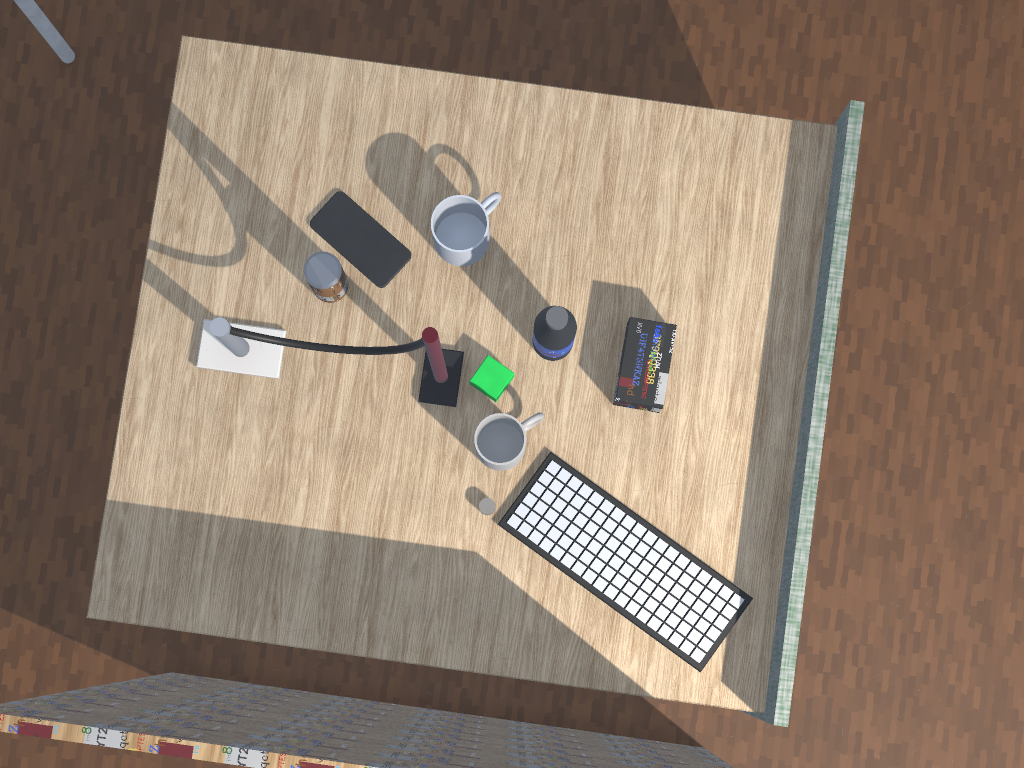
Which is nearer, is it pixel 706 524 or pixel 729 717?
pixel 706 524

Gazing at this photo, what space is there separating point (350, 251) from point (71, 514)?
44.95 inches

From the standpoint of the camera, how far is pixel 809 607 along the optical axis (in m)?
3.76

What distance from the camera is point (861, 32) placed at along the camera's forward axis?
388.5 centimetres

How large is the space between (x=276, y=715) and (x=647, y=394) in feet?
2.41

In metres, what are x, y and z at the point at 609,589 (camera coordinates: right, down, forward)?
(0.139, 0.293, 2.843)

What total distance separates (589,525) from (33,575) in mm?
1369

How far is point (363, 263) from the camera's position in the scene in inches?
114.32

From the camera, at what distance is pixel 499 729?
133.59 inches

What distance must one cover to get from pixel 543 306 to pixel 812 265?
0.40m

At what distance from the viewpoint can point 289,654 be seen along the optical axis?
3744mm

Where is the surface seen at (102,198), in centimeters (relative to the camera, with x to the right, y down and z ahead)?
(-79.0, -35.8, 384.1)

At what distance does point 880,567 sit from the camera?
3.77 meters

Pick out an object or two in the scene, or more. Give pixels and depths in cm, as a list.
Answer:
- mug [503, 440]: 287.9 cm
- block [492, 378]: 284.7 cm

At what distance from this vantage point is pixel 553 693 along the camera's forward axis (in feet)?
12.26

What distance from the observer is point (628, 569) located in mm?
2846

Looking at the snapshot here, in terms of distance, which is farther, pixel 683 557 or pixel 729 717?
pixel 729 717
